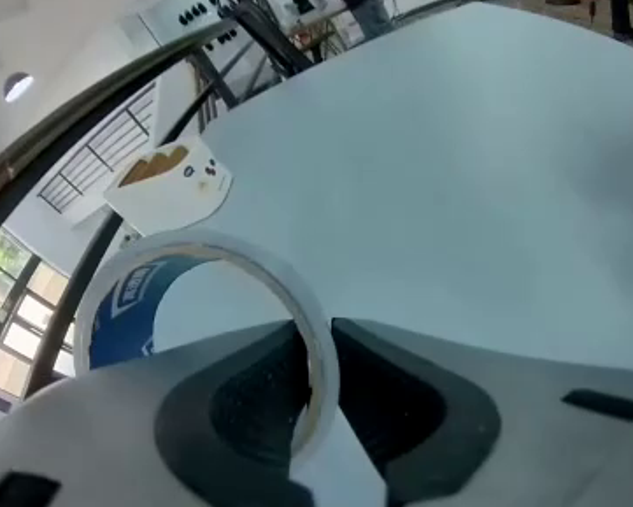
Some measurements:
Prompt: Distance, the spot at pixel (551, 234) to the spot at pixel (456, 57)? (in cm) Use a full sentence.
Response: As the crow flies, the spot at pixel (551, 234) to the spot at pixel (456, 57) is 33.5 centimeters.

Prompt: Distance, the spot at pixel (253, 130) to the spot at pixel (558, 141)? (in cm) Use a full sentence.
Response: As the crow flies, the spot at pixel (253, 130) to the spot at pixel (558, 141) is 47.2 centimeters.

Prompt: Distance, the spot at pixel (374, 64) to the spot at pixel (365, 93)? (in cm) Use a full sentence.
Response: As the crow flies, the spot at pixel (374, 64) to the spot at pixel (365, 93) is 12.6 centimeters.

Prompt: Let me know the depth of the spot at pixel (374, 64). (in cm) Use a full sentence.
Response: From the viewpoint of this photo, the spot at pixel (374, 64) is 41.0 centimeters away.

Prompt: Tell me if the spot at pixel (456, 57) is nearer to the camera than 49 centimeters. Reply YES or NO.
Response: YES

Prompt: Determine whether the spot at pixel (558, 141) is positioned at a distance of less than 36 centimeters from the camera. Reply YES or NO.
Response: YES

